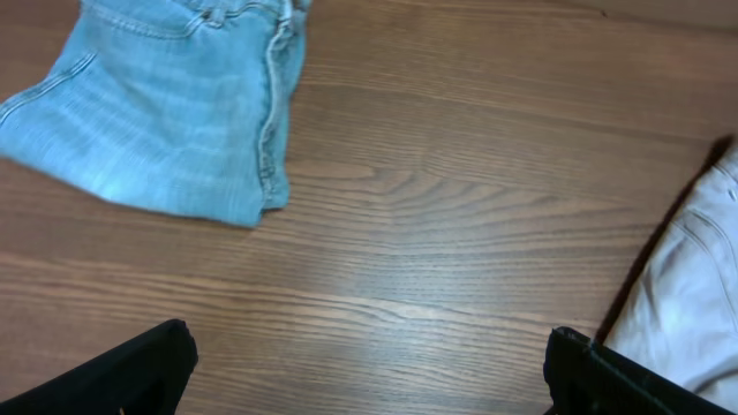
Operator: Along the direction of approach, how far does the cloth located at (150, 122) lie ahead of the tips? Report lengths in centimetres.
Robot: 25.4 centimeters
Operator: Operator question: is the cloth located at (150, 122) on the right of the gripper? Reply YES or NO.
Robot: NO
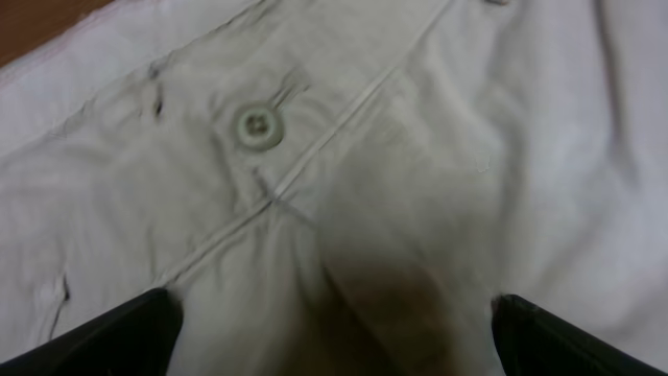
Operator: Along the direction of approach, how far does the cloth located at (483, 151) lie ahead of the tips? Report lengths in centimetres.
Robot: 3.9 centimeters
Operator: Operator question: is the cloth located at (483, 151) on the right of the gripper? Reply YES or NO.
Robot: YES
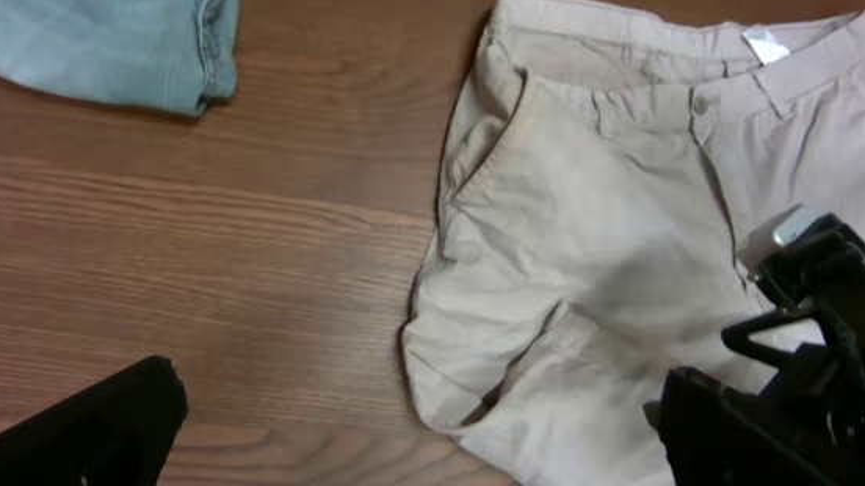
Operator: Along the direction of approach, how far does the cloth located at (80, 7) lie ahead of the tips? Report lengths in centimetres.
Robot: 32.9 centimeters
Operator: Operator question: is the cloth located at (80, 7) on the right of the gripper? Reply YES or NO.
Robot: NO
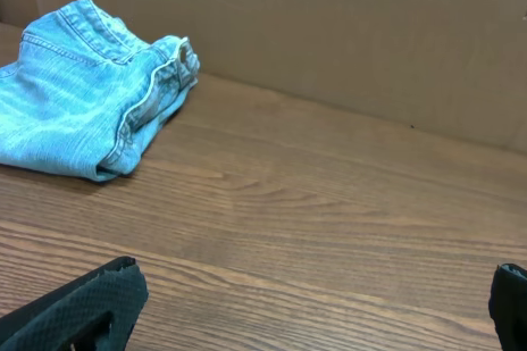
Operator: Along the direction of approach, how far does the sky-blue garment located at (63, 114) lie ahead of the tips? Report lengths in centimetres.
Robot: 27.3 centimeters
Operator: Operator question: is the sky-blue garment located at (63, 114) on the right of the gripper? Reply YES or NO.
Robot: NO
